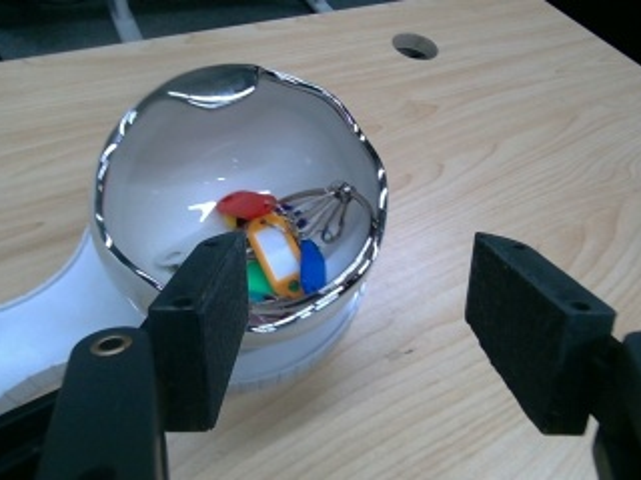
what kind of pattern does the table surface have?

light wood grain

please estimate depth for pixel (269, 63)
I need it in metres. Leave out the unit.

0.398

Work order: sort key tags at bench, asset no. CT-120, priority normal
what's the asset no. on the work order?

CT-120

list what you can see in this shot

A round white container with a shiny silver rim holding colorful key tags and metal rings, a wood-look table with a round hole, and black gripper fingers.

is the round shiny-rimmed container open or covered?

open at the top

